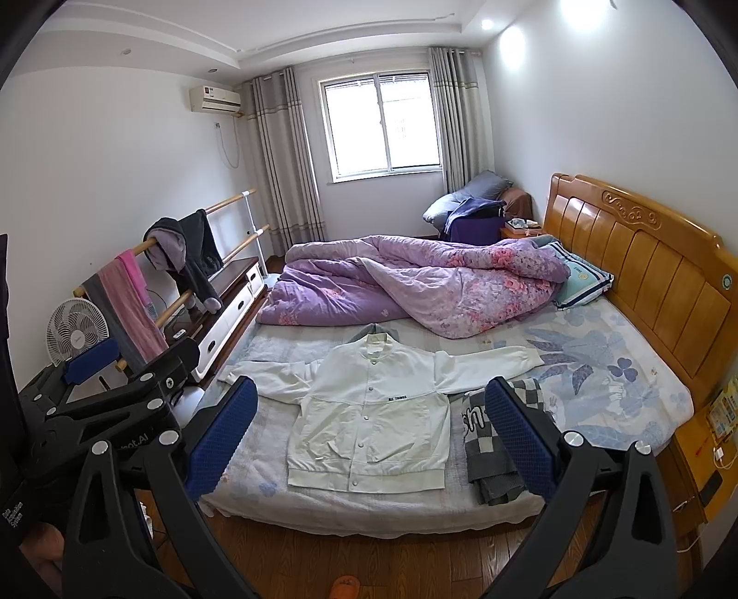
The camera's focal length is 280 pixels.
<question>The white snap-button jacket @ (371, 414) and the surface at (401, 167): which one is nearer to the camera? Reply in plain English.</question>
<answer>Out of the white snap-button jacket @ (371, 414) and the surface at (401, 167), closest to the camera is the white snap-button jacket @ (371, 414).</answer>
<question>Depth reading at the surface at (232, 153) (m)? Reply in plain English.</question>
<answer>The surface at (232, 153) has a depth from the camera of 2.68 metres.</answer>
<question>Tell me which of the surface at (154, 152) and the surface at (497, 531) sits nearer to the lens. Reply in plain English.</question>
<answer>Weighing the surface at (154, 152) against the surface at (497, 531) for camera distance, the nearer is the surface at (497, 531).</answer>
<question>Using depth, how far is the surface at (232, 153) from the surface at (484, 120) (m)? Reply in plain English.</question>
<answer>The vector from the surface at (232, 153) to the surface at (484, 120) has a length of 2.92 metres.</answer>
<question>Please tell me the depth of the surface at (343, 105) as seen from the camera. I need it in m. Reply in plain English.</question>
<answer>Measured from the camera, the surface at (343, 105) is 2.75 metres away.</answer>
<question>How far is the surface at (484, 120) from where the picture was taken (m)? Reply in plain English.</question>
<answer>The camera depth at the surface at (484, 120) is 2.60 metres.</answer>
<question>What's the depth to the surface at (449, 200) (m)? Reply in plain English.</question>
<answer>From the look of it, the surface at (449, 200) is 2.73 metres from the camera.</answer>
